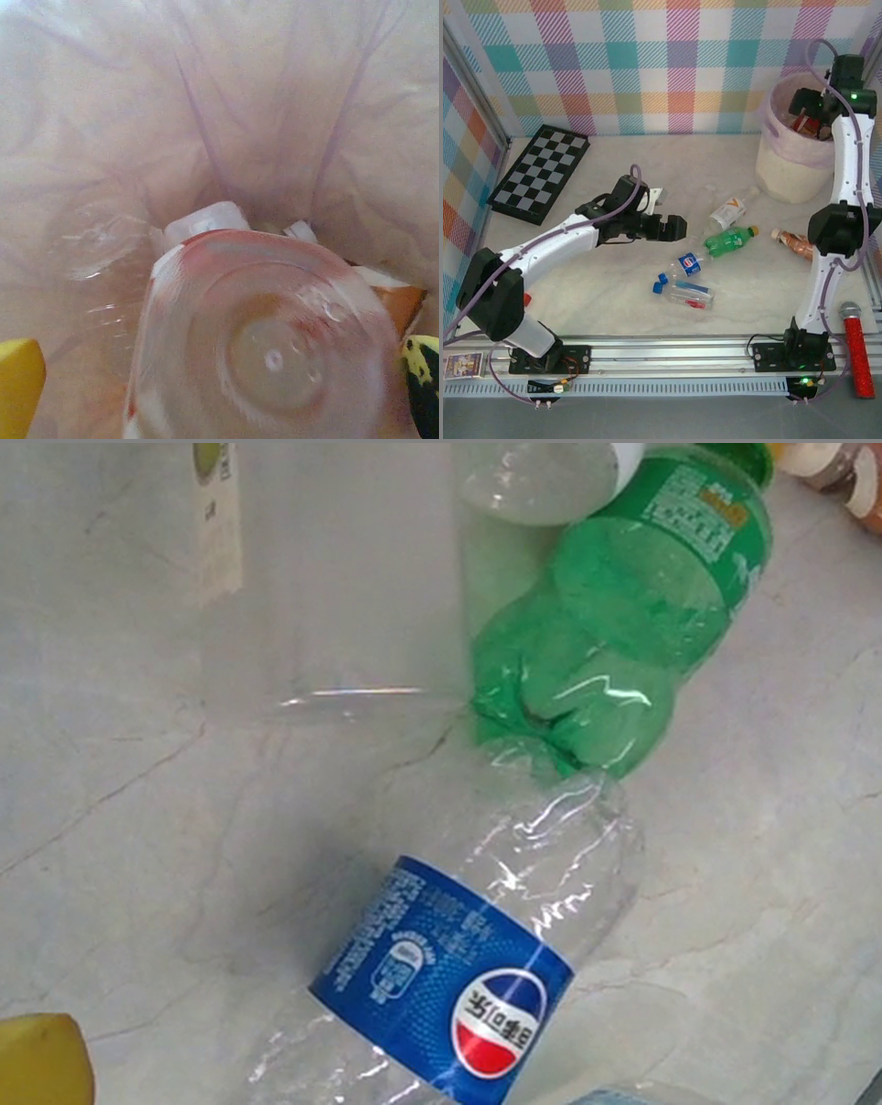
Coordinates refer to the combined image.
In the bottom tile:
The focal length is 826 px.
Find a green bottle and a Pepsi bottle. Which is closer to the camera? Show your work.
Green bottle: pixel (623, 630), depth ≈ 23.0 cm
Pepsi bottle: pixel (444, 997), depth ≈ 18.8 cm
Comparison: 18.8 < 23.0
Closer to the camera: Pepsi bottle
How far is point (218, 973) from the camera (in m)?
0.212
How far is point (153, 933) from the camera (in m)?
0.204
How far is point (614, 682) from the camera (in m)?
0.225
